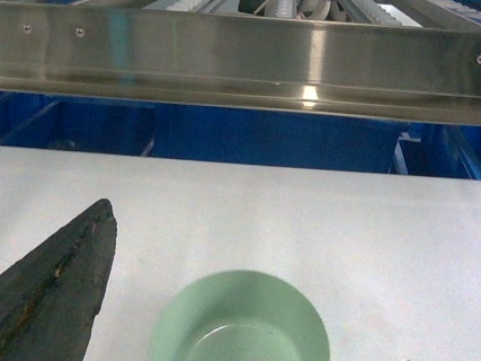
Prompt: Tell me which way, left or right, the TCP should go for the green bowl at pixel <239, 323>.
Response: Left

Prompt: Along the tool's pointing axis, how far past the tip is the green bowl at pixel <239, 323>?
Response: 6in

